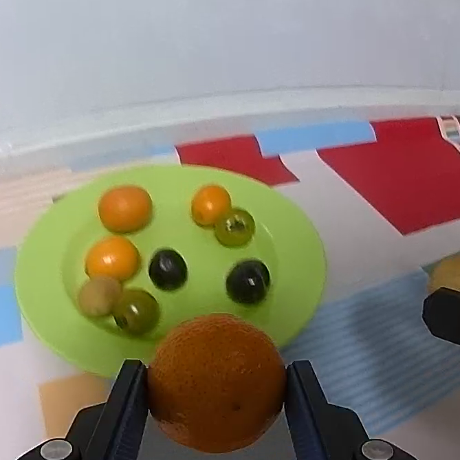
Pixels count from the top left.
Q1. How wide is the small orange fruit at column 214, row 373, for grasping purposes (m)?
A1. 0.036

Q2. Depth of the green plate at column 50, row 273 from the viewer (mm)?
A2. 278

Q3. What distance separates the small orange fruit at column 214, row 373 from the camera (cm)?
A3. 9.8

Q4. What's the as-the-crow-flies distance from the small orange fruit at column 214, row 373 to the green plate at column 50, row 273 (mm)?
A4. 214

